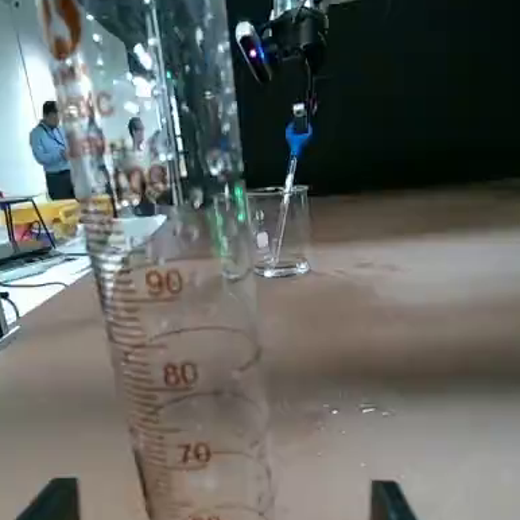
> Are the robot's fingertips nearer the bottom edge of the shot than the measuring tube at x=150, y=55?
Yes.
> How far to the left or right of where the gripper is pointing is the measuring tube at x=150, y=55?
Should be 1.1 cm left.
